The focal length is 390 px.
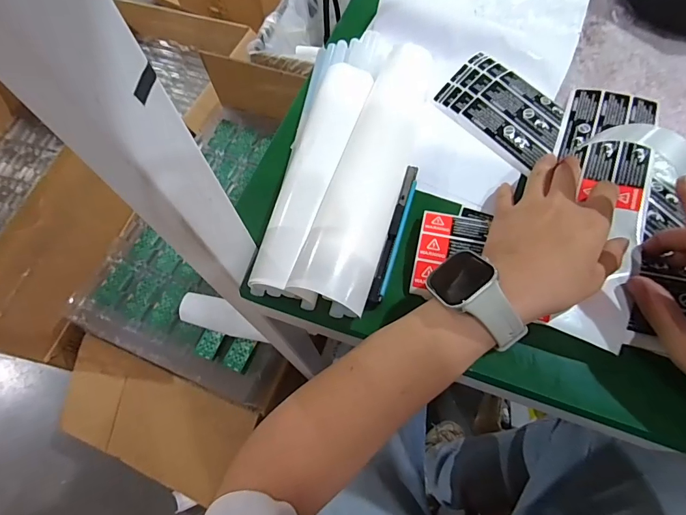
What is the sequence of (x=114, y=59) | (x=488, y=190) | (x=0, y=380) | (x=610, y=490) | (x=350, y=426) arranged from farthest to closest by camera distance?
(x=0, y=380) > (x=610, y=490) > (x=488, y=190) > (x=350, y=426) > (x=114, y=59)

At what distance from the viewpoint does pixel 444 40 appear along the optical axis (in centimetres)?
41.8

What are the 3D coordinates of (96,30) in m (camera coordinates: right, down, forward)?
(-0.092, -0.085, 0.144)

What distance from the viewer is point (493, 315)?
0.786 feet

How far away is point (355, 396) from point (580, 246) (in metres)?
0.180

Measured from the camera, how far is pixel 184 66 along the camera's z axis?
157.4 cm

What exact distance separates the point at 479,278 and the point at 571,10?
0.373 metres

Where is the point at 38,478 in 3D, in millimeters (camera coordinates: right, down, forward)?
(-768, 557, 977)

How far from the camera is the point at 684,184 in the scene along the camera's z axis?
0.237 m

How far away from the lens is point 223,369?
76.5 centimetres

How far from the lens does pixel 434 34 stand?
1.387 feet

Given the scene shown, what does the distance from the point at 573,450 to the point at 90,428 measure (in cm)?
100.8

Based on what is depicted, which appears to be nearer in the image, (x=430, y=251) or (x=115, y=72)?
(x=115, y=72)

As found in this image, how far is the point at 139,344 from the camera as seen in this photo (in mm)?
805

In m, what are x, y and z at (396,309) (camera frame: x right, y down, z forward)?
(0.043, 0.042, 0.309)

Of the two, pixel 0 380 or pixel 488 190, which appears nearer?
pixel 488 190

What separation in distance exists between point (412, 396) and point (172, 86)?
68.61 inches

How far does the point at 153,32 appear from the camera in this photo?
1.588 metres

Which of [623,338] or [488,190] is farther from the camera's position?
[488,190]

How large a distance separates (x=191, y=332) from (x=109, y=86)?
2.416 ft

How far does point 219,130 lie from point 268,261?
88.7 cm

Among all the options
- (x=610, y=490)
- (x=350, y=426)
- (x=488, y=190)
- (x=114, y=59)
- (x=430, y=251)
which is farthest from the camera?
(x=610, y=490)

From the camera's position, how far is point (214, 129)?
1073mm
